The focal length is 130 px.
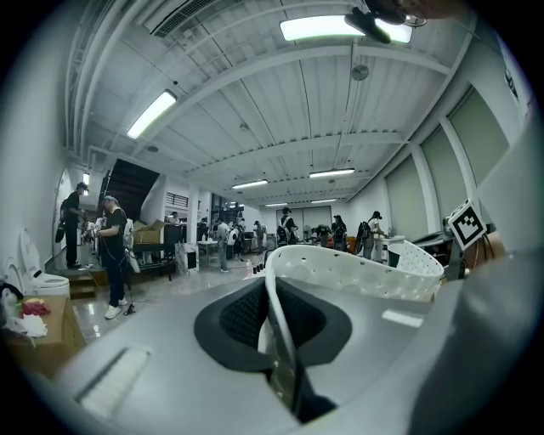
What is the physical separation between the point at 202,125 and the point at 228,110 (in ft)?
1.93

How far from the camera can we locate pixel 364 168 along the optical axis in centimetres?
345.0

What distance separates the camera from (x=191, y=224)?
3.60m

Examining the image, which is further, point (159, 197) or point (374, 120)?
point (159, 197)

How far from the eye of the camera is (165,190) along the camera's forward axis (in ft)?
9.77

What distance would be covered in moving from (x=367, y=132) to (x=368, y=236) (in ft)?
7.93

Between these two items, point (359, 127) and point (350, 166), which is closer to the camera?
point (359, 127)

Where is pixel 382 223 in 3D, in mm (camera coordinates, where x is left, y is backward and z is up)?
(-3733, -3451, -274)

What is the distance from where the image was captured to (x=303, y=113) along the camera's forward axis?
172.9 centimetres

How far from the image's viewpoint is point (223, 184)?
4.57 metres

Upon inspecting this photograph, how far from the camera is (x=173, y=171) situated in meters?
2.97

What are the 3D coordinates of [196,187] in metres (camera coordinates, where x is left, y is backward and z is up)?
(2.397, -3.858, 0.908)

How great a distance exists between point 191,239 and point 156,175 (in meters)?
2.15

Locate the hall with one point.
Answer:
(111,254)

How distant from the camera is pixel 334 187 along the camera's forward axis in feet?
16.58

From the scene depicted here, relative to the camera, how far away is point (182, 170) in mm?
3241

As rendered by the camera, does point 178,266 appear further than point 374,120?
Yes

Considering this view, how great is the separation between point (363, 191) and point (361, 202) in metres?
0.46
